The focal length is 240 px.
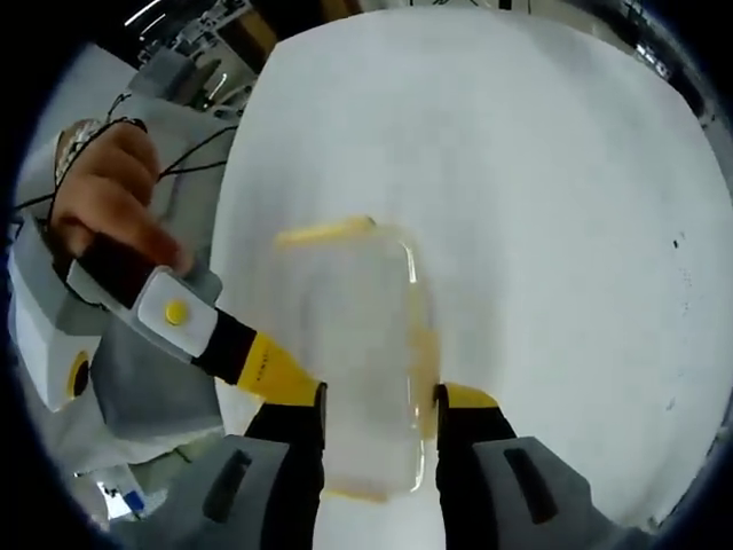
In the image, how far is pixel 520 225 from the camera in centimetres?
17.5

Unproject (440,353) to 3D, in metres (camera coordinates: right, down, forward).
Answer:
(0.051, 0.059, 0.182)

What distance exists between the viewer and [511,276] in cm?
17.4

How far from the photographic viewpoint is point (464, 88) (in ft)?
0.645

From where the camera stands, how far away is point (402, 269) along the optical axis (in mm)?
196

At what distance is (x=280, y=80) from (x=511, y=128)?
0.347m

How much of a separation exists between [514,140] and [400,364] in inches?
9.30

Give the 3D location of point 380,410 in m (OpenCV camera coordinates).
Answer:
(0.004, 0.115, 0.189)

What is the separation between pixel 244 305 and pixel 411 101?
286 mm

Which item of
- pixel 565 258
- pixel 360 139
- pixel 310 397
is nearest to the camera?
pixel 310 397

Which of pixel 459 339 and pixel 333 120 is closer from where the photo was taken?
pixel 459 339

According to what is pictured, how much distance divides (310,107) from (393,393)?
1.088ft

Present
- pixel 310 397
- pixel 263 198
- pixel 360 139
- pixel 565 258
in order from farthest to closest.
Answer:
pixel 263 198, pixel 360 139, pixel 565 258, pixel 310 397

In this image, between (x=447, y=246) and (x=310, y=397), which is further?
(x=447, y=246)

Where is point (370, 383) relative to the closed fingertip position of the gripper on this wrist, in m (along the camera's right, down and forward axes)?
(-0.016, 0.034, 0.066)

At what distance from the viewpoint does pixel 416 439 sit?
0.179 meters

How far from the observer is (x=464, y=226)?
187 mm

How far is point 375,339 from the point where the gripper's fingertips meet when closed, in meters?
0.070

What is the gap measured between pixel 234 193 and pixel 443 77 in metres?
0.295

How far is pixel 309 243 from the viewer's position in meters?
0.220

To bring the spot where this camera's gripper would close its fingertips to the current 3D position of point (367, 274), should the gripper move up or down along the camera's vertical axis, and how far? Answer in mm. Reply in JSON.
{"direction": "up", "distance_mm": 59}

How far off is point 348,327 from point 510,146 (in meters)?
0.228

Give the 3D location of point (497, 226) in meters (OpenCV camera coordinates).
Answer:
(0.101, -0.043, 0.180)

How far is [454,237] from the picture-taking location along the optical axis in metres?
0.188

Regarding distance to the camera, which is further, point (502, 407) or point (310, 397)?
point (502, 407)

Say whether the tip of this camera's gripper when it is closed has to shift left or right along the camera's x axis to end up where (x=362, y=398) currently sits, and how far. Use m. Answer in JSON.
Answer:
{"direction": "left", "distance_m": 0.023}

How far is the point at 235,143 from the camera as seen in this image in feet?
0.892
